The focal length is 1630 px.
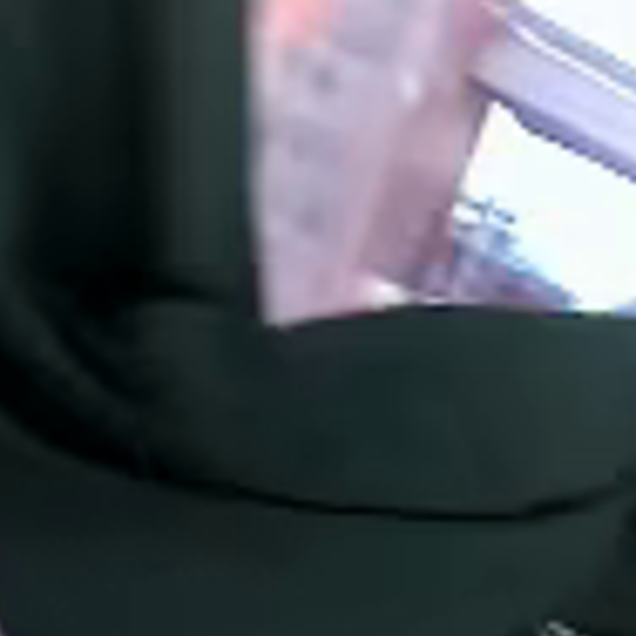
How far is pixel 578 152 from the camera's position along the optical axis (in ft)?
1.265

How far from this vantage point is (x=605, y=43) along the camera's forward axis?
15.24 inches

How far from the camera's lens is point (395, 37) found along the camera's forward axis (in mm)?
353

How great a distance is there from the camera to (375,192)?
14.03 inches

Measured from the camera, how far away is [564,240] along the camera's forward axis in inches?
15.32

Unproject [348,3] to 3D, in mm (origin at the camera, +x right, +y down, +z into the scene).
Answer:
(6, -66, 345)

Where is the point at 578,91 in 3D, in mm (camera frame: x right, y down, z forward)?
(60, -52, 383)

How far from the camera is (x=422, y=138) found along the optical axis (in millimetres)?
361

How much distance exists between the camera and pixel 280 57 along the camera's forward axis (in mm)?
337

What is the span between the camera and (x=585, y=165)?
38.8 cm

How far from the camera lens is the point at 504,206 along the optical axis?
0.376m

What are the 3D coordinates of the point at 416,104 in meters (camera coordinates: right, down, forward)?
(0.021, -0.046, 0.359)
